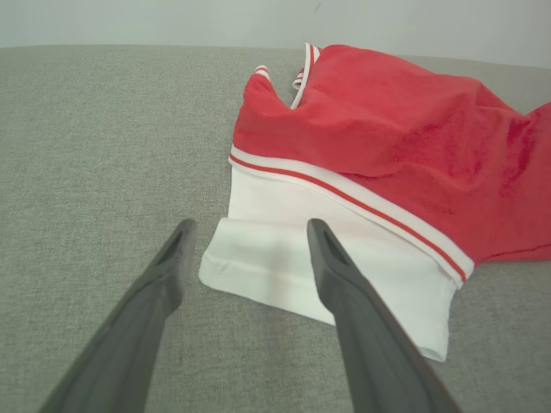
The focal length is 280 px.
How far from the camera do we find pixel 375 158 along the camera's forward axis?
0.17 meters

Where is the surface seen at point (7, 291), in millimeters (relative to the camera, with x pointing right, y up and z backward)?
(-133, -43, -124)

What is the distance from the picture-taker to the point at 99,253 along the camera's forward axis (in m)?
0.14

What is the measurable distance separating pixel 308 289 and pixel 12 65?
0.35 m

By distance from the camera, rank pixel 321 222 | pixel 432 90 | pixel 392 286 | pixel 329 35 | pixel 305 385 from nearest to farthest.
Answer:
1. pixel 321 222
2. pixel 305 385
3. pixel 392 286
4. pixel 432 90
5. pixel 329 35

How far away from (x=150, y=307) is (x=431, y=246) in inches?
6.00

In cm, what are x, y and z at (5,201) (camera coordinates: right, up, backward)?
(-16.3, 0.3, -14.9)

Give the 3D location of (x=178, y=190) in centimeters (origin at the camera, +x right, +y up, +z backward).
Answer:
(-6.1, 1.0, -17.0)

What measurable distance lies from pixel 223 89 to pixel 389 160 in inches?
6.06

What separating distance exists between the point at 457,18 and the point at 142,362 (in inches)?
27.46

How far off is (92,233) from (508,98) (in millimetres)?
400

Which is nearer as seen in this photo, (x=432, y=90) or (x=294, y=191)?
(x=294, y=191)

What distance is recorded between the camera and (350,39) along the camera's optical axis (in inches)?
20.03

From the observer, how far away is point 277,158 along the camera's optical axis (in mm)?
174

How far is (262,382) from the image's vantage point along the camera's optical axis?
4.91 inches

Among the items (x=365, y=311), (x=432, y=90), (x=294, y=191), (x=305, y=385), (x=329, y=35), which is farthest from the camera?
(x=329, y=35)

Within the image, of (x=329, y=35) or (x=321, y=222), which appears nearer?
(x=321, y=222)

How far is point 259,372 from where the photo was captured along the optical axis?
0.13 meters

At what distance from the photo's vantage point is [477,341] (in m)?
0.15

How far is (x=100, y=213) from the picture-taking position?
0.505 ft

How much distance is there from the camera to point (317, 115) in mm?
162

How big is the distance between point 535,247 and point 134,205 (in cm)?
24.4

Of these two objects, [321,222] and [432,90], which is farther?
[432,90]
